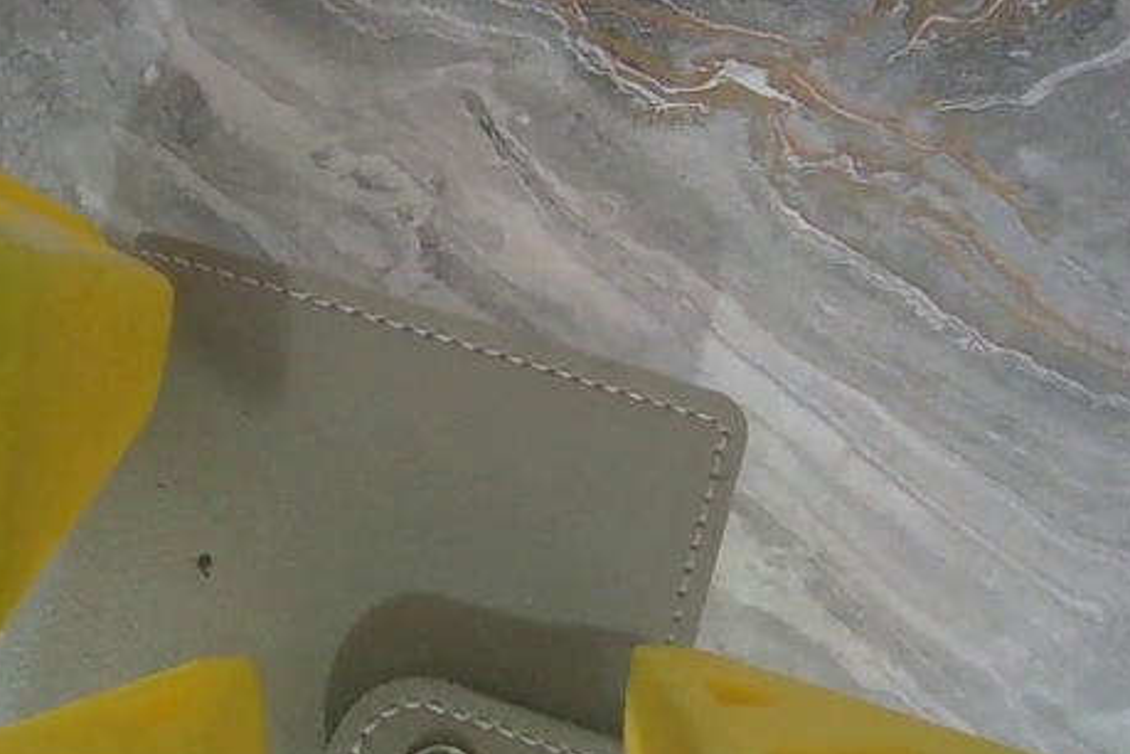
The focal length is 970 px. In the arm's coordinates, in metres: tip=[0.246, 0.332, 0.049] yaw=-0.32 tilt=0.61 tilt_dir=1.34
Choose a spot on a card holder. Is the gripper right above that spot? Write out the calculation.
Card holder: pixel (387, 457)
Where the gripper would land: (461, 647)
Error right in the image ≈ -0.009 m
Error up in the image ≈ 0.024 m
Image right, in the arm's axes = (cos(yaw), sin(yaw)) = (cos(-0.32), sin(-0.32)) = (0.949, -0.315)
Image up, in the arm's axes = (-sin(yaw), cos(yaw)) = (0.315, 0.949)
Move = error right · image right + error up · image up = -0.009 · (0.949, -0.315) + 0.024 · (0.315, 0.949) = (-0.001, 0.026) m
New position = tip + move = (0.246, 0.332) + (-0.001, 0.026) = (0.245, 0.358) m
Length of the move = √((-0.001)² + 0.026²) = 0.026 m
Lined up (within 0.02 m)? 0.026 ≥ 0.02, so no
